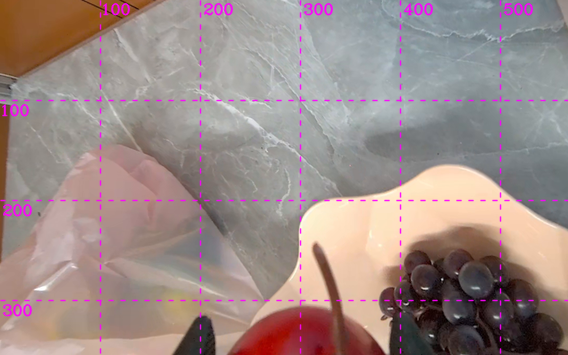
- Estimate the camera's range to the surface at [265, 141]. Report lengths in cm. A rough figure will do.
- 36 centimetres
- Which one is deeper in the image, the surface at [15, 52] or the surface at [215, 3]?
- the surface at [15, 52]
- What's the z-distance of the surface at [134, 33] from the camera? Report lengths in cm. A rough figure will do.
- 48 centimetres
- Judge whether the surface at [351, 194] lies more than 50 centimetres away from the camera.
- no
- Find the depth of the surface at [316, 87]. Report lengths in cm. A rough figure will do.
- 32 centimetres
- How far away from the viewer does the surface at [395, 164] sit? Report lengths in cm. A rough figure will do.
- 28 centimetres
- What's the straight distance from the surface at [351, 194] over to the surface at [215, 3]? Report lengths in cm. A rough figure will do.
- 26 centimetres
